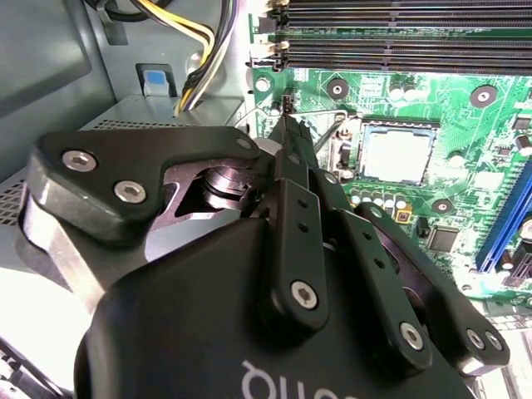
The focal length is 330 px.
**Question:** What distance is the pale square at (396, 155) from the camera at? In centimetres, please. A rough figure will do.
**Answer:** Its depth is about 20 cm.

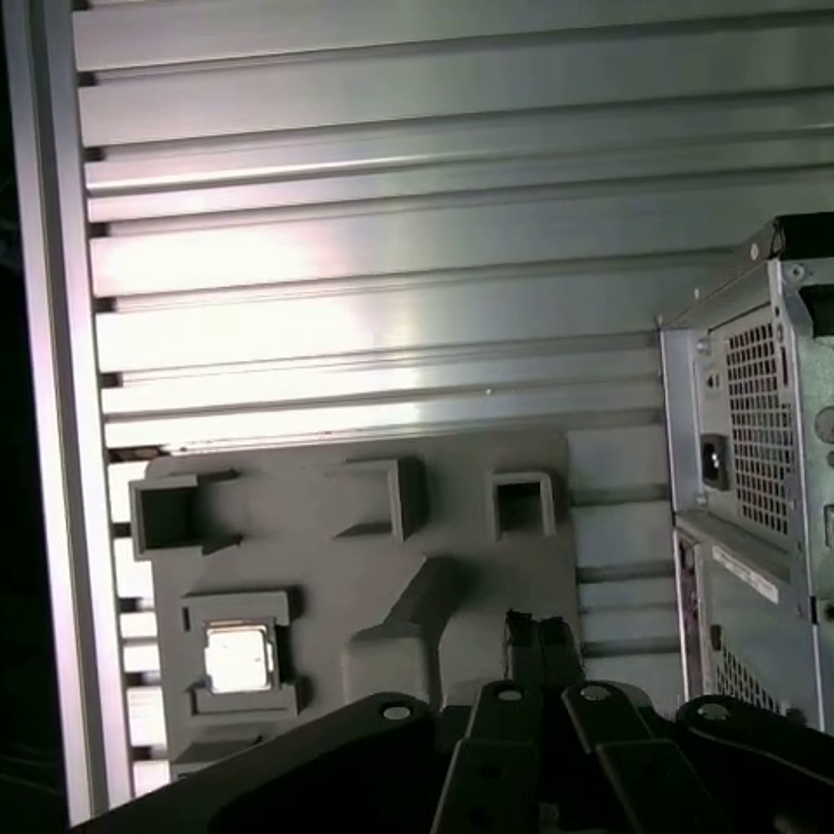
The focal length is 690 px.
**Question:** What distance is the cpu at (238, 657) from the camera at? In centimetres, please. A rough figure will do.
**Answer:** Its depth is about 34 cm.

